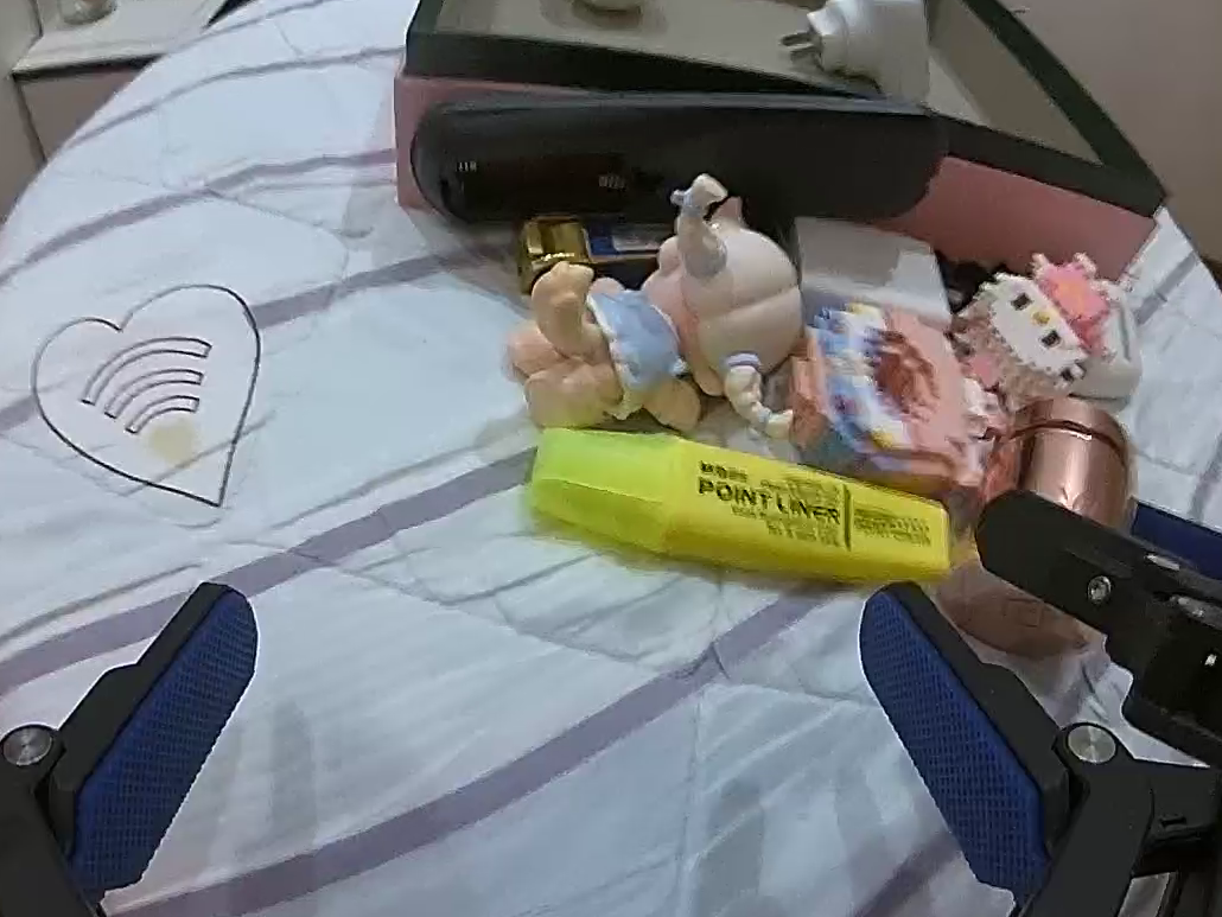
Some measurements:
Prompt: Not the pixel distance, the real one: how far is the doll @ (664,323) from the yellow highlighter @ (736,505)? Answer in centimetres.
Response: ~4.7 cm

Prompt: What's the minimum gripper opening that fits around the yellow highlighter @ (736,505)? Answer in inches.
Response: Probably around 1.0 in.

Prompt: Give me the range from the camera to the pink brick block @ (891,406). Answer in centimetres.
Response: Maybe 16.4 cm.

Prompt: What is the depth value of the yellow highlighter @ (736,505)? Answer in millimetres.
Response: Its depth is about 151 mm.

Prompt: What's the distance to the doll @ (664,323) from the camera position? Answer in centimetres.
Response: Depth: 17.2 cm.

